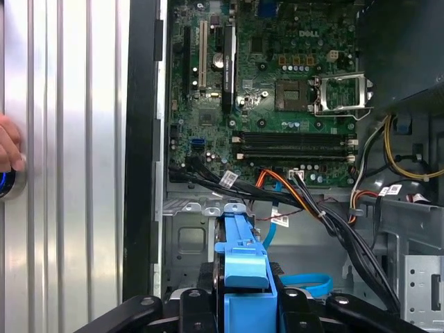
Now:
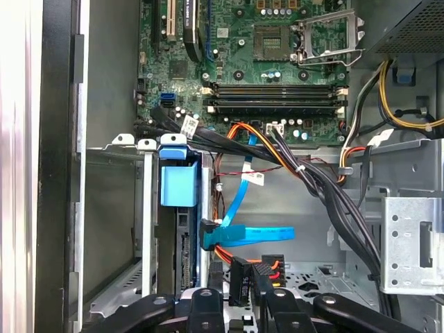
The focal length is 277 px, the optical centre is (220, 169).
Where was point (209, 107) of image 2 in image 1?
[238, 155]
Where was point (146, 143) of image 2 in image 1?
[211, 211]
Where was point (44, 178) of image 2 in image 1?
[129, 246]
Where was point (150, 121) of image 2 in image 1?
[183, 165]
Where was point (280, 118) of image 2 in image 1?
[299, 164]
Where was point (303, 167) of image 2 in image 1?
[324, 212]
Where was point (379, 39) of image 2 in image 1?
[387, 104]
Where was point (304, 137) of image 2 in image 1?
[320, 180]
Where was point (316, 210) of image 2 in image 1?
[328, 242]
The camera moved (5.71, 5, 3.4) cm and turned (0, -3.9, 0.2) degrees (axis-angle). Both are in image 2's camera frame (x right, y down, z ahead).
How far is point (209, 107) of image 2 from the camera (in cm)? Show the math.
Match in image 1: (238, 155)
Lens distortion: small
With the camera's turn undone = (238, 155) rotated by (0, 3.9, -0.2) degrees = (257, 155)
Parallax in x = 257 - 209 = 48 px
Pixels from centre = 257 - 220 = 37 px
Depth = (focal length · move right - pixels from centre · move ahead) / parallax = (277 · 5.71 - 37 · 3.4) / 48 = (1581.67 - 125.8) / 48 = 1455.87 / 48 = 30.3 cm
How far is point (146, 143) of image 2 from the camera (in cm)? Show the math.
Match in image 1: (211, 211)
Lens distortion: small
With the camera's turn undone = (211, 211) rotated by (0, 3.9, -0.2) degrees = (230, 211)
Parallax in x = 230 - 146 = 84 px
Pixels from centre = 230 - 220 = 10 px
Depth = (focal length · move right - pixels from centre · move ahead) / parallax = (277 · 5.71 - 10 · 3.4) / 84 = (1581.67 - 34) / 84 = 1547.67 / 84 = 18.4 cm
